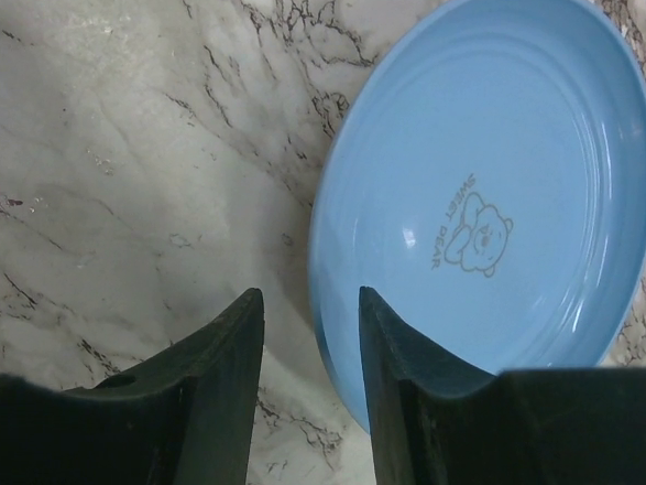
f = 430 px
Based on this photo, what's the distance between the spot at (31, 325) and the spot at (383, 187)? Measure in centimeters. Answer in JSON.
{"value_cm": 13.5}

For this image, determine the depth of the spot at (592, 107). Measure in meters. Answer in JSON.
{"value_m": 0.201}

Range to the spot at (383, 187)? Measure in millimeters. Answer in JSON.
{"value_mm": 172}

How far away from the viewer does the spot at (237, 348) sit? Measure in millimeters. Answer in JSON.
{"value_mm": 102}

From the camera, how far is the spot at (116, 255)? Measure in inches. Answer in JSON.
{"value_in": 6.1}

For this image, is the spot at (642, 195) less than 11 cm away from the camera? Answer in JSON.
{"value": false}

